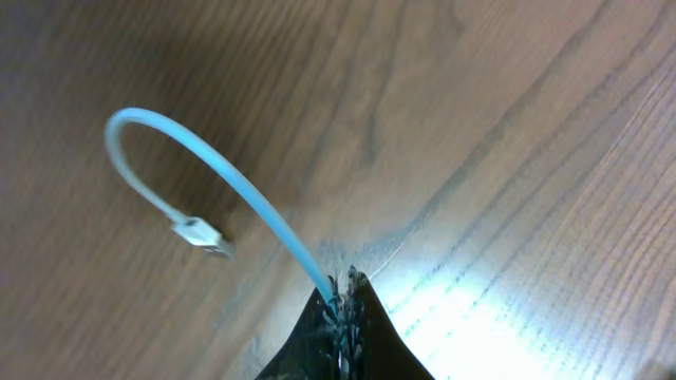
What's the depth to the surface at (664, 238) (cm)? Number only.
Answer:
18
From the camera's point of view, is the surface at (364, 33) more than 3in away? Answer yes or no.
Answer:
Yes
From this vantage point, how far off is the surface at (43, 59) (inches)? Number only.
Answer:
6
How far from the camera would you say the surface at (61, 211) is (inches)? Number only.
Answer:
6
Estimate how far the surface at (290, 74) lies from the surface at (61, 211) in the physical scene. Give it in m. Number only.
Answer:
0.12
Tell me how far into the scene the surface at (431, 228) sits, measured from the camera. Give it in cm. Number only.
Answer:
17
